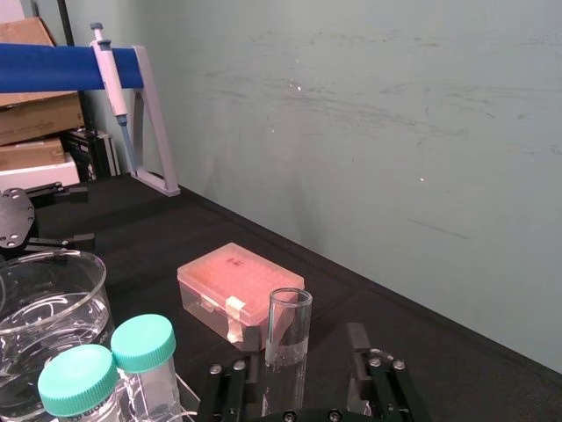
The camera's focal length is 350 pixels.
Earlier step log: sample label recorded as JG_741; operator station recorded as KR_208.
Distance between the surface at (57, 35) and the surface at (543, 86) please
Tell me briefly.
About 219.5 cm, straight-line.
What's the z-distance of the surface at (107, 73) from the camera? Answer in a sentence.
The surface at (107, 73) sits about 57.2 cm away.
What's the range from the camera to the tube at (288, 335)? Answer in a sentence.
That's 14.0 cm.
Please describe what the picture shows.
The picture shows a black-covered work surface beside a pale wall, with a robotic gripper near a clear glass tube, a translucent pink box, capped bottles, a glass beaker and a pipette on a stand.
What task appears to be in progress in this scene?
Handling laboratory glassware
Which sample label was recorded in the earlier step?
JG_741
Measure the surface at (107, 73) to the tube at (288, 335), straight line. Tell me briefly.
Close to 59.8 cm.
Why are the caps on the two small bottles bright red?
The caps on the two small bottles are not red; they are turquoise green.
